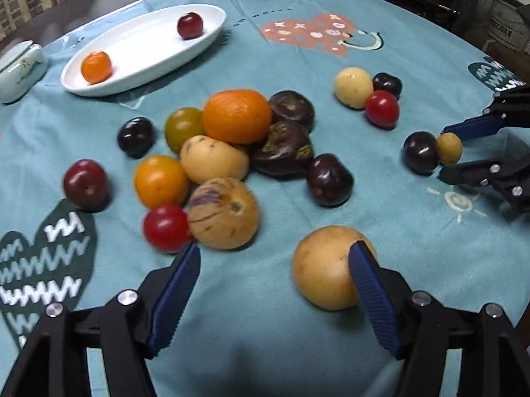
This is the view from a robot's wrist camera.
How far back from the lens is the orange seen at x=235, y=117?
15.7 centimeters
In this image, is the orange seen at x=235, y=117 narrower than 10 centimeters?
Yes
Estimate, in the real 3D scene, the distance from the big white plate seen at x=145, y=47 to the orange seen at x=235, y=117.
30.3 centimeters
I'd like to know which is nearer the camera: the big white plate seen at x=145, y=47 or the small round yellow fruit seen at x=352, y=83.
The small round yellow fruit
